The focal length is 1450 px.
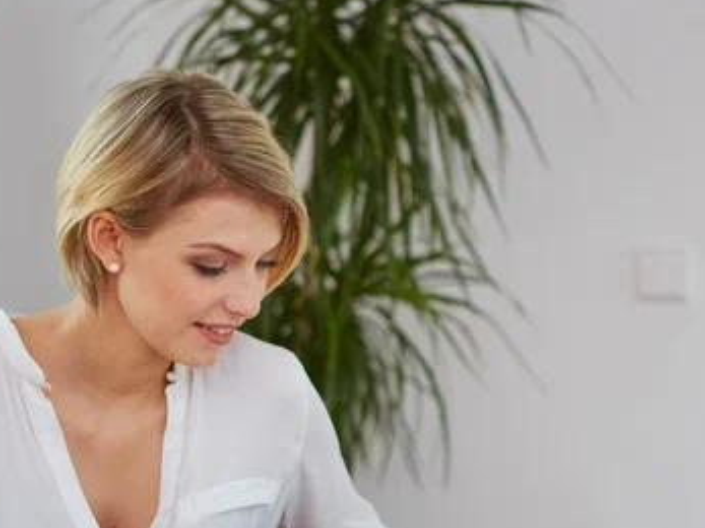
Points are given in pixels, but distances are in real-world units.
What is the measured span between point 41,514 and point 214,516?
196 mm

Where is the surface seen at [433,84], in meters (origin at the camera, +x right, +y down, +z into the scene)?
(0.15, -0.33, 2.69)

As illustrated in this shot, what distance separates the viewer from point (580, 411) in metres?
3.02

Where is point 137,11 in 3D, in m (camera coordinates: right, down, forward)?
(-0.47, -0.55, 3.18)

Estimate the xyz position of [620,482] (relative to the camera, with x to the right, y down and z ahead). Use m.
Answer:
(0.56, 0.46, 3.00)

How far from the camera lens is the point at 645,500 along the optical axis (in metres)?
2.98

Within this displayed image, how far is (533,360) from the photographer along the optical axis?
3.06m

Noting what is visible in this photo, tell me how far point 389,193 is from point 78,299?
1045 millimetres

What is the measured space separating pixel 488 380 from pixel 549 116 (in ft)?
1.88

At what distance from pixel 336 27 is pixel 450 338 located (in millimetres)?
621

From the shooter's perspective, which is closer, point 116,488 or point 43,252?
point 116,488

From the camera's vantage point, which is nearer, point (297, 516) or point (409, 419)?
point (297, 516)

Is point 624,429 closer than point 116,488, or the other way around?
point 116,488

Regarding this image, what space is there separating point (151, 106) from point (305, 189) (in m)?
1.24

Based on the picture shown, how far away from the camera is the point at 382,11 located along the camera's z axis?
261 cm

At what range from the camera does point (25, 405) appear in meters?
1.60

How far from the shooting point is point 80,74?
3.20m

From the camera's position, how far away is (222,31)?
274 cm

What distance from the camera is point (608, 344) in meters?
2.99

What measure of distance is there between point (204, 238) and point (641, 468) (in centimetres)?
167

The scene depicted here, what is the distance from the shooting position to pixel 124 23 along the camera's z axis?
3136mm
